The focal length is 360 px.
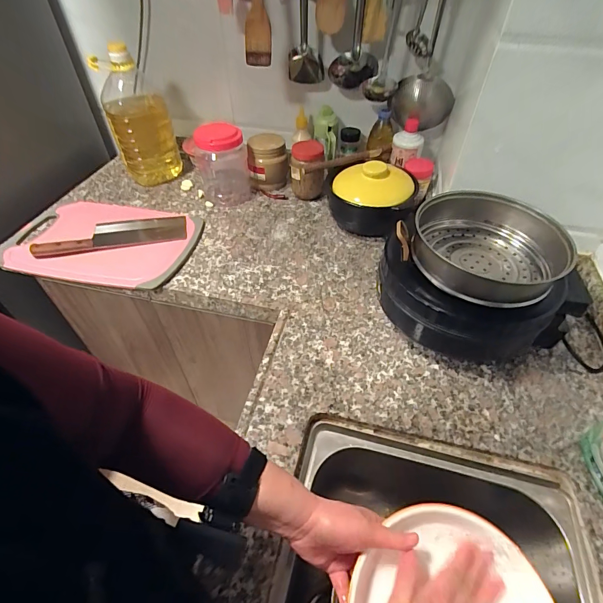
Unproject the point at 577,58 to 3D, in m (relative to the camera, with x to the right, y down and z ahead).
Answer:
(0.445, -0.391, 0.573)

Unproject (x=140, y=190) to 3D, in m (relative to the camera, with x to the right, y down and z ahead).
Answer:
(-0.457, -0.315, 1.008)

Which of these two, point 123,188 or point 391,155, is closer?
point 391,155

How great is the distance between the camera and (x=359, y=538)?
0.356 m

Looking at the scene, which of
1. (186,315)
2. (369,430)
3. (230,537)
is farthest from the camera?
(186,315)

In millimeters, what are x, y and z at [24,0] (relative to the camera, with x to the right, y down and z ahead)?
(-741, -805, 950)

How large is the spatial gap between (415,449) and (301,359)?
23.0 cm

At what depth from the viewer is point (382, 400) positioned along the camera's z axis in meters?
0.571

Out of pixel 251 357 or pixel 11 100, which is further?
pixel 11 100

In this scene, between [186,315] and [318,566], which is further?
[186,315]

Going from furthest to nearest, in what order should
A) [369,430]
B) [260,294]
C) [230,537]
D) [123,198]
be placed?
[123,198]
[260,294]
[369,430]
[230,537]

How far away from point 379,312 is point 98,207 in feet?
2.604

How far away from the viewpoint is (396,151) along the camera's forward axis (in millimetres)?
921

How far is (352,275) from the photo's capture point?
2.525 ft

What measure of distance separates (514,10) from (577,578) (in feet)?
2.522

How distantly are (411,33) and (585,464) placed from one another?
882 mm

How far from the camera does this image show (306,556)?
0.374 meters

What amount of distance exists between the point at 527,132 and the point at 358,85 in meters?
0.401

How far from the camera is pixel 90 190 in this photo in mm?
1023

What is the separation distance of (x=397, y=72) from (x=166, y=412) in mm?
863

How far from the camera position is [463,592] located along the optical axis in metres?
0.350

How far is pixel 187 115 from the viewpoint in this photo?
1.104 m

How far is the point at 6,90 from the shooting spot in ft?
3.463
